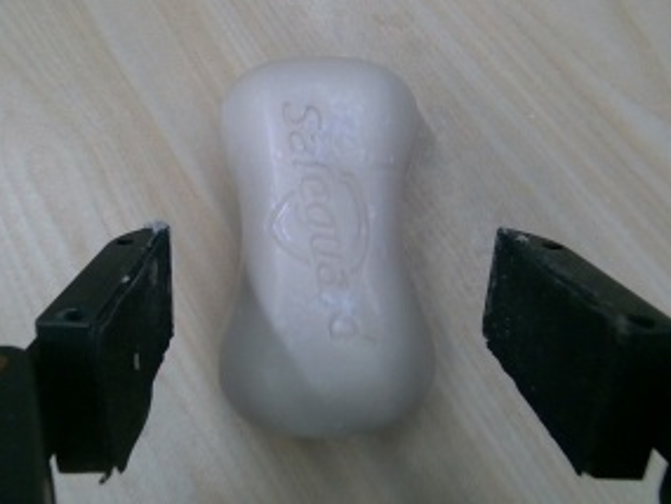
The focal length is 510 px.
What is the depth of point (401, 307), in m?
0.115
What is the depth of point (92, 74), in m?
0.159
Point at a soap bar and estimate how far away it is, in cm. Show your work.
Position in the image: (326, 347)
Edge pixels: (326, 60), (326, 436)
Size in pixels = 436 - 60 = 376 px
True size: about 9.0 cm
Distance from the camera = focal length * true size / size in pixels = 510 * 9.0 / 376 = 12.2 cm
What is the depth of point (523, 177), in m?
0.151
